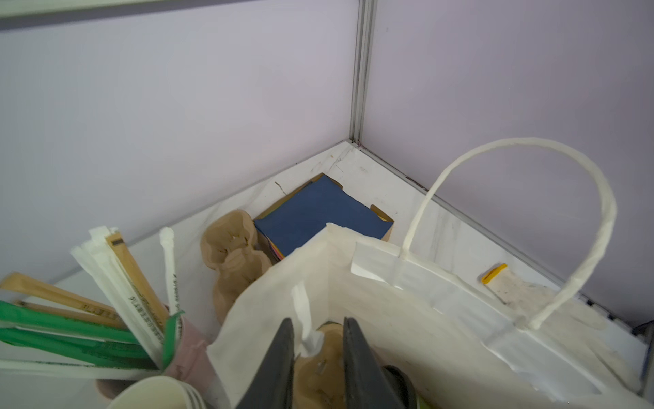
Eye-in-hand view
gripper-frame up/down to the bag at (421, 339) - down 12.8 centimetres
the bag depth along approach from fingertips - 8.2 centimetres
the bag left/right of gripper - right
